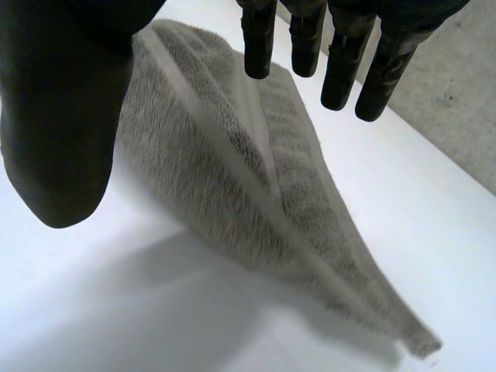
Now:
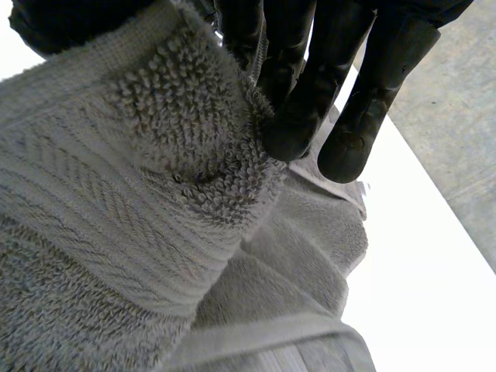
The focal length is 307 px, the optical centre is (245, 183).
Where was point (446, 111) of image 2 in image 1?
out of view
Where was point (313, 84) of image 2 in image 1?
moved
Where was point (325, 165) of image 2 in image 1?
moved
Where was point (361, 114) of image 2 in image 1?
moved
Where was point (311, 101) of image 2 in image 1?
moved
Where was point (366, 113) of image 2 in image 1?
moved
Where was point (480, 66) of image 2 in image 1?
out of view
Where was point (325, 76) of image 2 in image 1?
moved
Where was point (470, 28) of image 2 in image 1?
out of view
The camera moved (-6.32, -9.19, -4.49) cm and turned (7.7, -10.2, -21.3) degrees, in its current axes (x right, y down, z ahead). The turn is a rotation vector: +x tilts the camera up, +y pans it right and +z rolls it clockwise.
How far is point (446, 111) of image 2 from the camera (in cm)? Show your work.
Same point in image 1: out of view, so can't triangulate
Depth by eye ≈ 69.6 cm
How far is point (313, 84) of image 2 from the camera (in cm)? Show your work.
Same point in image 1: it moved, so can't triangulate
Depth by eye ≈ 11.3 cm
